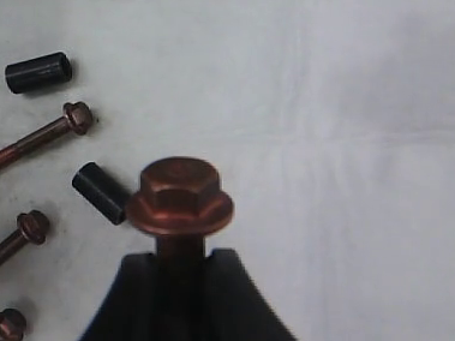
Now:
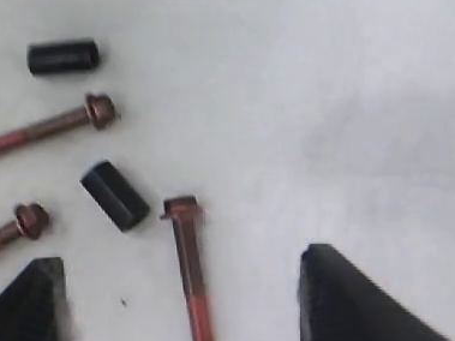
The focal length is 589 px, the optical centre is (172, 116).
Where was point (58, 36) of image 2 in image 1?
[30, 53]
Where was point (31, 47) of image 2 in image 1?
[9, 68]
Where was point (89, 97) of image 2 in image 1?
[67, 107]
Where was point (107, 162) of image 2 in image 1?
[92, 164]
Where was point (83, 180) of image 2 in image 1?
[74, 183]
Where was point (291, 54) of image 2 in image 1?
[244, 40]
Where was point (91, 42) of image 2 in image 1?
[62, 56]
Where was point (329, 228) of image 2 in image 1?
[297, 194]
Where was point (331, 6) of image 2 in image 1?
out of view
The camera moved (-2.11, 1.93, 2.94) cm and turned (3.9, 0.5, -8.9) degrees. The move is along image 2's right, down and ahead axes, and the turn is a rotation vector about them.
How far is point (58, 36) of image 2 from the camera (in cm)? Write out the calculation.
In image 1: (30, 53)
Lens distortion: small
Corrected for the turn = (30, 53) rotated by (-3.9, -0.5, 8.9) degrees = (34, 72)
Parallax in y = 72 - 36 = 36 px
Pixels from centre = 72 - 116 = -44 px
Depth = (focal length × move down - pixels from centre × move ahead) / parallax = (589 × 1.93 - (-44) × 2.94) / 36 = (1136.77 - (-129.36)) / 36 = 1266.13 / 36 = 35.2 cm
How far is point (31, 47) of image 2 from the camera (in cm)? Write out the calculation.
In image 1: (9, 68)
Lens distortion: small
Corrected for the turn = (9, 68) rotated by (-3.9, -0.5, 8.9) degrees = (11, 83)
Parallax in y = 83 - 47 = 36 px
Pixels from centre = 83 - 116 = -33 px
Depth = (focal length × move down - pixels from centre × move ahead) / parallax = (589 × 1.93 - (-33) × 2.94) / 36 = (1136.77 - (-97.02)) / 36 = 1233.79 / 36 = 34.3 cm
